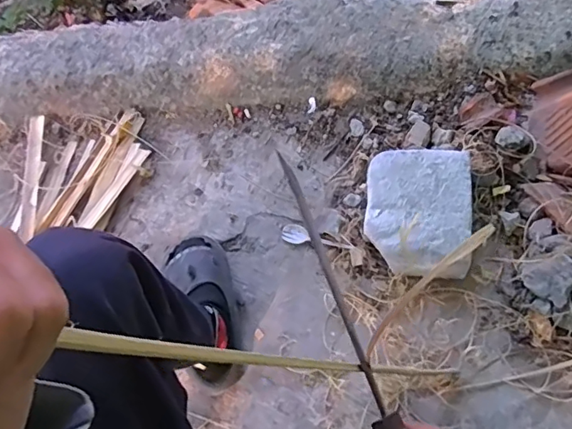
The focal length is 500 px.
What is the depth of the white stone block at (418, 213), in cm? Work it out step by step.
Edge pixels: (418, 149), (418, 276)
Actual span: about 23.9 cm
Span in the image = 276 - 149 = 127 px
Depth = focal length * actual span / span in the image = 500 * 23.9 / 127 = 94.1 cm
